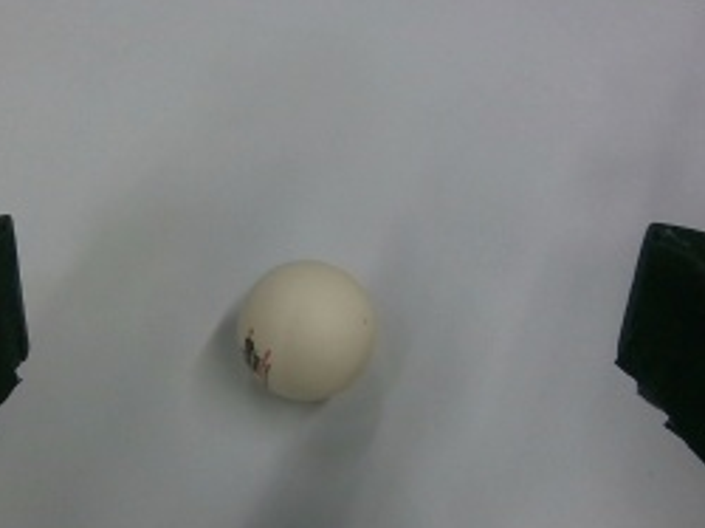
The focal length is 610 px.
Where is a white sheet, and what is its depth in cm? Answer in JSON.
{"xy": [401, 80], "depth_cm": 25.6}
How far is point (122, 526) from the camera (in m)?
0.170
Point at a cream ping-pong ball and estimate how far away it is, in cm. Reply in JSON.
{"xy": [308, 331], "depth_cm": 16.2}
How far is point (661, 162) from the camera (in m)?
0.231
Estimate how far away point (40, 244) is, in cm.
21.9
